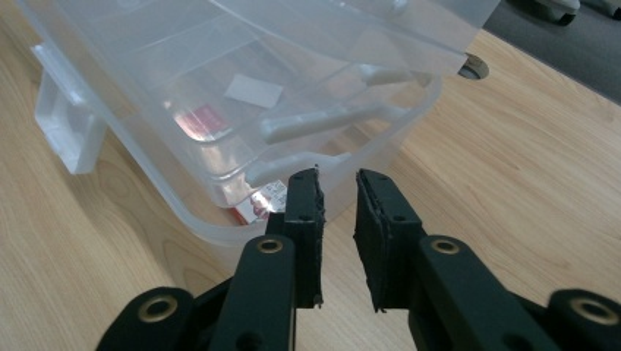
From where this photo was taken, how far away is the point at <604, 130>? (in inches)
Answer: 14
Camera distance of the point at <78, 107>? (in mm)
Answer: 181
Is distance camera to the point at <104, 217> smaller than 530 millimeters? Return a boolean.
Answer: true
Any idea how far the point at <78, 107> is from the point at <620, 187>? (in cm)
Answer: 46
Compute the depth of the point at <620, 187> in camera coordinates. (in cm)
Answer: 31
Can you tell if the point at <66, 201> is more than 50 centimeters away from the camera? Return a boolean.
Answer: false
